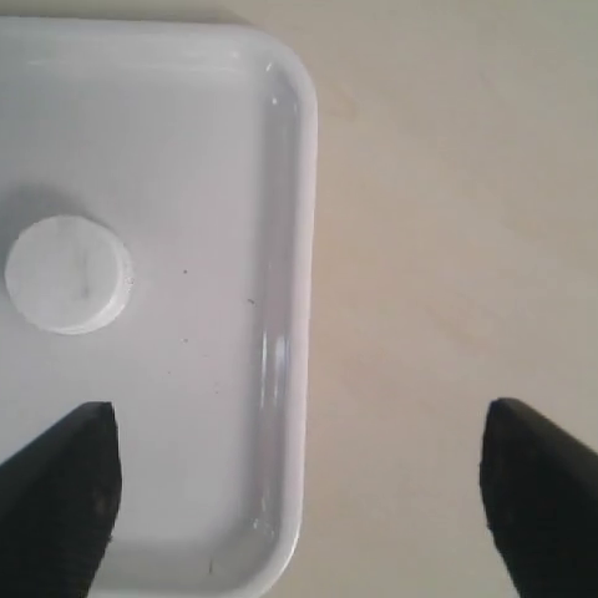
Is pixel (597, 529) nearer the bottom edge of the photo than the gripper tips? Yes.
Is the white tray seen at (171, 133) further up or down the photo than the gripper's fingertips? Up.
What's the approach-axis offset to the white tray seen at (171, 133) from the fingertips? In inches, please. 5.2 in.
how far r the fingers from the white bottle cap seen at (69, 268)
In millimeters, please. 126 mm.
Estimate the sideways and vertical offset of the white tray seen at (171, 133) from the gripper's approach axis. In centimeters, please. Left: 4.6 cm / up: 4.3 cm.
